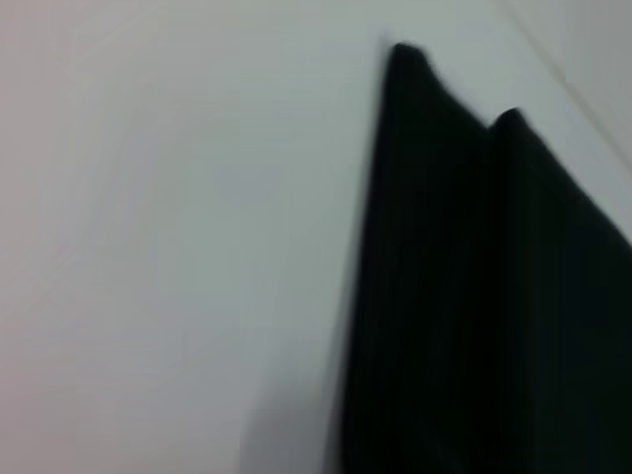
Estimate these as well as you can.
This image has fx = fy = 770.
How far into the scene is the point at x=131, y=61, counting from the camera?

The depth is 20 centimeters.

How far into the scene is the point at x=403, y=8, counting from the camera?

The depth is 31 centimeters.

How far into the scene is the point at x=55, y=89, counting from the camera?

The depth is 18 centimeters.

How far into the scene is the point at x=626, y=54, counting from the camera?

The depth is 49 centimeters.

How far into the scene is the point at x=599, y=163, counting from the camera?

The depth is 41 centimeters.

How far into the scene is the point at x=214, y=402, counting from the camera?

The depth is 19 centimeters.

